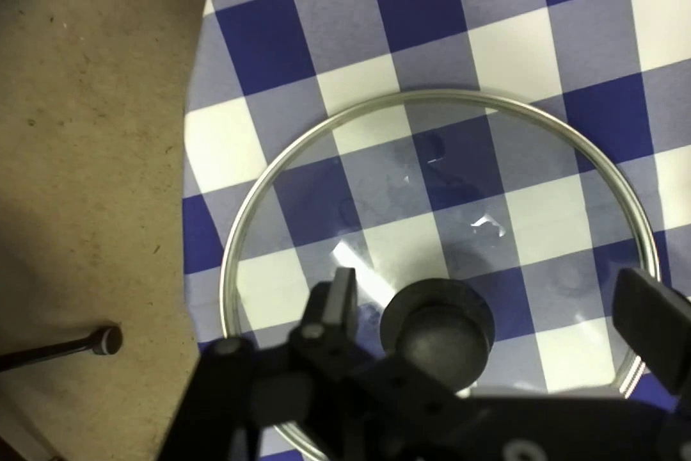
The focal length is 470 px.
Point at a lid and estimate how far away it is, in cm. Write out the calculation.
Position in the image: (441, 184)
Edge pixels: (247, 196), (658, 274)
Size in pixels = sqrt((658 - 247)^2 + (274 - 196)^2) = 418 px
True size: about 23.4 cm
Distance = focal length * true size / size in pixels = 470 * 23.4 / 418 = 26.3 cm
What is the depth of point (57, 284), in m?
1.16
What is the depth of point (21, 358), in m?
1.11
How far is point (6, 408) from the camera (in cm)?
124.8
